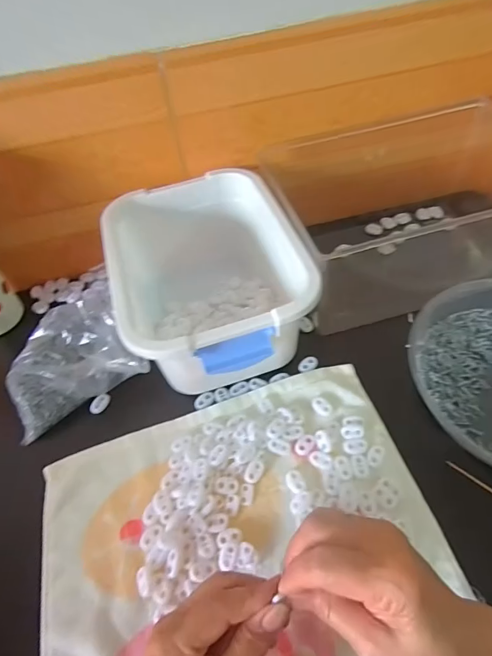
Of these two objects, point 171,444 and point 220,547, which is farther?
point 171,444

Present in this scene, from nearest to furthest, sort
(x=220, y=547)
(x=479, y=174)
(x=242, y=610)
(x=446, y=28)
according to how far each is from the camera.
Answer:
1. (x=242, y=610)
2. (x=220, y=547)
3. (x=446, y=28)
4. (x=479, y=174)

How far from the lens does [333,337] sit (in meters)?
0.517

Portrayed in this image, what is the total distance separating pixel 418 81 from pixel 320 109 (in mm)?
118

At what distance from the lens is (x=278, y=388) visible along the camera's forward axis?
0.433 m

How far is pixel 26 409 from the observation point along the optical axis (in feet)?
1.398

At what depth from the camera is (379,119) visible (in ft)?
1.662

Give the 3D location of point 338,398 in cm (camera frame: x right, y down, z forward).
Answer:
(9.7, 7.4, 41.9)

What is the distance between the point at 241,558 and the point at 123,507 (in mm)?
121

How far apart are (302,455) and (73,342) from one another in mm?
273

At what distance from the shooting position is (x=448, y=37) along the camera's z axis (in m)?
0.450

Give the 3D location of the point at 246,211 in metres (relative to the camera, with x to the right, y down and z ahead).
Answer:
(0.001, -0.145, 0.500)

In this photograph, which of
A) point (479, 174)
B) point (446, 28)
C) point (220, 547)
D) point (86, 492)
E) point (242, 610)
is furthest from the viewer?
point (479, 174)

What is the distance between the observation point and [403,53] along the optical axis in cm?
45.6

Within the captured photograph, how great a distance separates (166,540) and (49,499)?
5.07 inches

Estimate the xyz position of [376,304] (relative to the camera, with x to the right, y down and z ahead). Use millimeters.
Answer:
(168, -30, 518)

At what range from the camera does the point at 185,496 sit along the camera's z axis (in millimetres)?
363

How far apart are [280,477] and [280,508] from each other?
1.06 inches

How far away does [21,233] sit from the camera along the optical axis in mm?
631

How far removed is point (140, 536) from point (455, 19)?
620 mm

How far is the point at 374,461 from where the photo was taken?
375 millimetres

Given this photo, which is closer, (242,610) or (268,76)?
(242,610)
